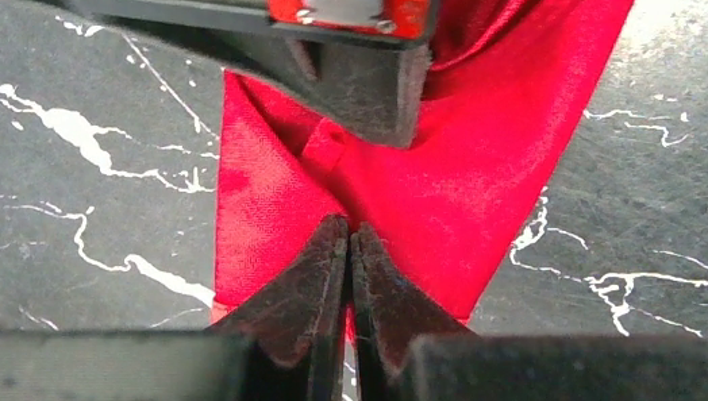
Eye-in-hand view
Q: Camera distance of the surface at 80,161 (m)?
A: 0.195 metres
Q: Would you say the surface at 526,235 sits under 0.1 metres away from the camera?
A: no
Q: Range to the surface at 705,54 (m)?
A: 0.150 metres
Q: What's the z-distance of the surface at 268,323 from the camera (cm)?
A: 8.3 centimetres
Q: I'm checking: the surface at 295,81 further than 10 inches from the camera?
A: no
